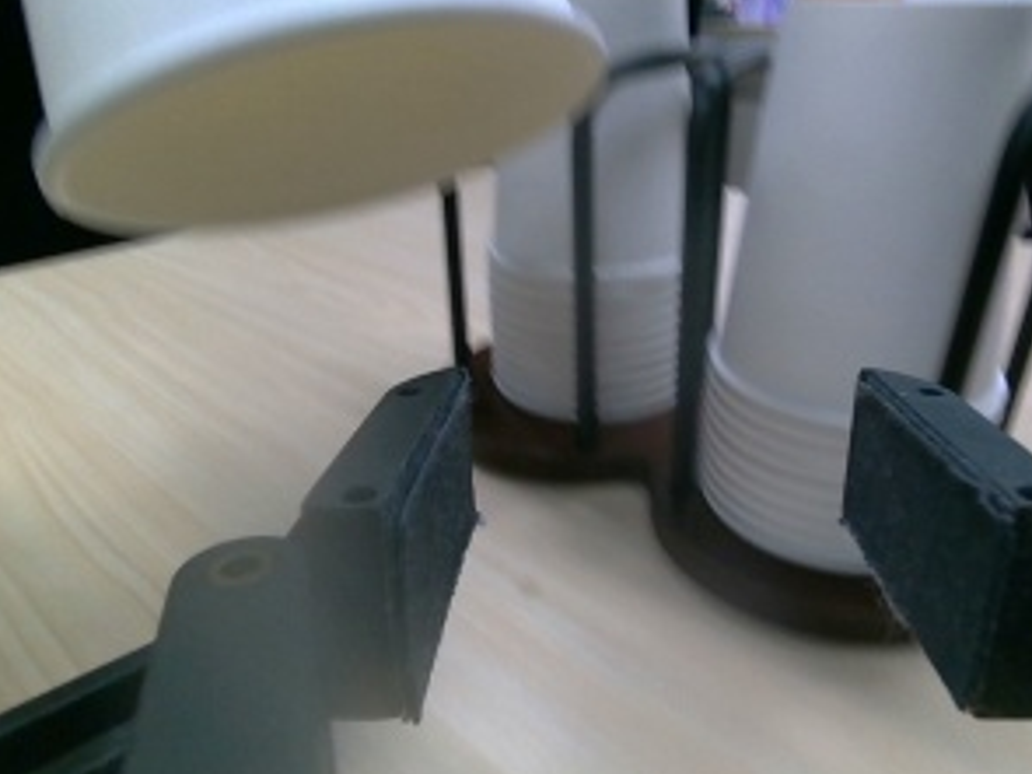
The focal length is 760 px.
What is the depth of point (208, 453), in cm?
26.3
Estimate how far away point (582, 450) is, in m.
0.25
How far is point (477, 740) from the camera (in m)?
0.16
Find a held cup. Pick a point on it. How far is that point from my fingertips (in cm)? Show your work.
Where the fingertips would meet: at (657, 421), depth ~ 11.2 cm
Held cup: at (295, 64), depth ~ 8.4 cm
Ahead = object depth - fingertip depth = 8.4 - 11.2 = -2.8 cm
Right of the fingertips ~ -4.2 cm
Down from the fingertips ~ -4.1 cm
Distance = sqrt(ahead**2 + right**2 + down**2) = sqrt((-2.8)**2 + (-4.2)**2 + (-4.1)**2) = 6.5 cm
